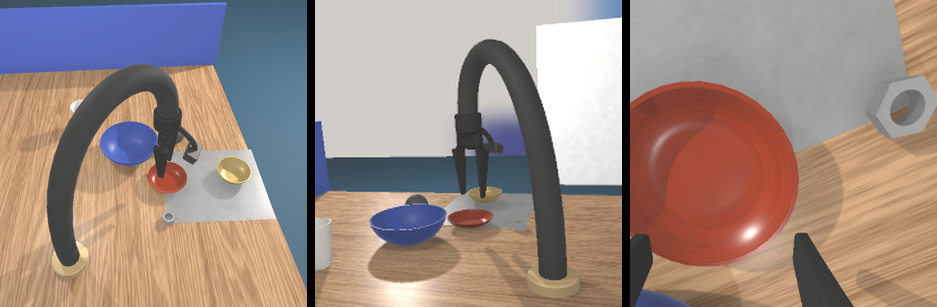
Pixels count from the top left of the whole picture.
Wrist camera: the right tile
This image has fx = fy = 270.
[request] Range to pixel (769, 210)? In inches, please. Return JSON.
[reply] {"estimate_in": 7.3}
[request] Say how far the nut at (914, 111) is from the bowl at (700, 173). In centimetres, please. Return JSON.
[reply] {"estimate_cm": 14.2}
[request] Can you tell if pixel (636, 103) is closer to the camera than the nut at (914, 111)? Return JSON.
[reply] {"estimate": true}
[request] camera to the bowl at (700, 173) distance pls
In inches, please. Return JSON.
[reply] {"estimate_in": 7.1}
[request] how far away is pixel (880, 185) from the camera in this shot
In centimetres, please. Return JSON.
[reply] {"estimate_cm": 20.6}
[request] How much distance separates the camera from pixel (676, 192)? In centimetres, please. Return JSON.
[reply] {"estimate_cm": 18.1}
